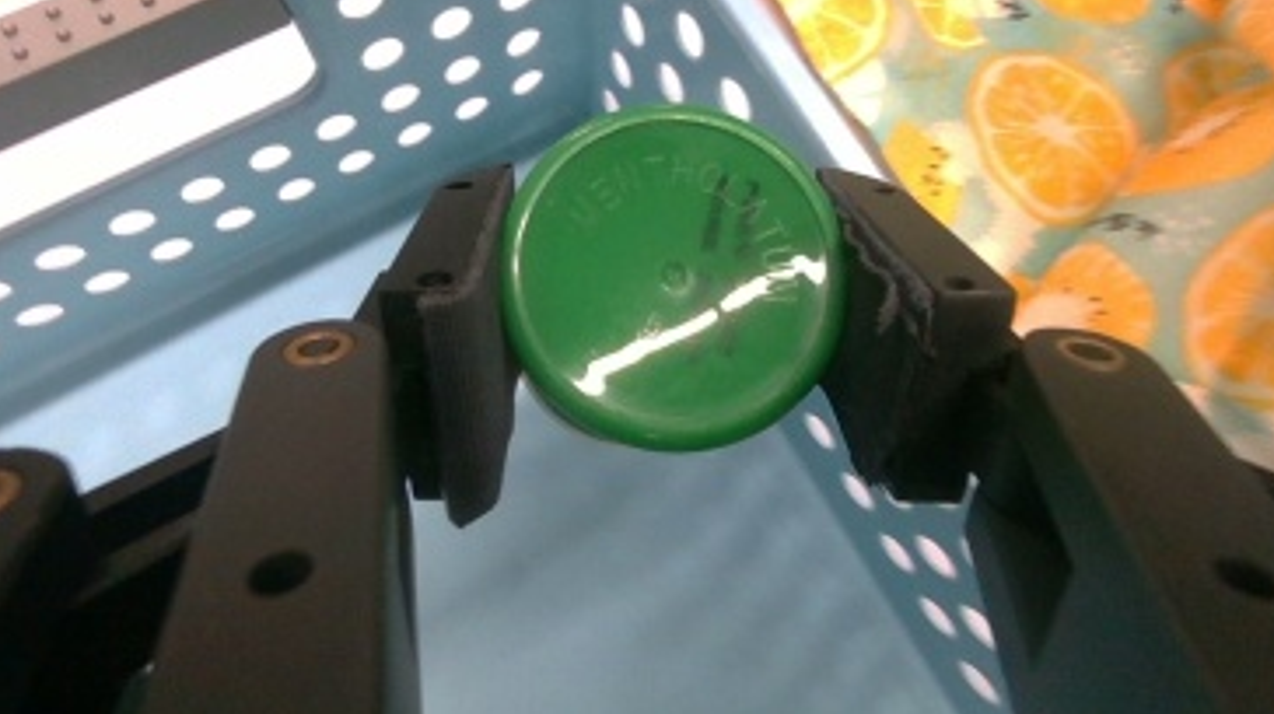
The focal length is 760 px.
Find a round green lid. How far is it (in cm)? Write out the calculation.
Pixel: (673, 302)
Edge pixels: (673, 110), (673, 449)
Apparent size = 449 - 110 = 339 px
Actual size: about 3.6 cm
Distance = focal length * actual size / apparent size = 760 * 3.6 / 339 = 8.1 cm
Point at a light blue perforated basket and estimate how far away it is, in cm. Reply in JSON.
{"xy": [134, 264], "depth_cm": 16.3}
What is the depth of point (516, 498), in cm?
17.6
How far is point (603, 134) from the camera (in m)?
0.08
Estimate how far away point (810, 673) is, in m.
0.17
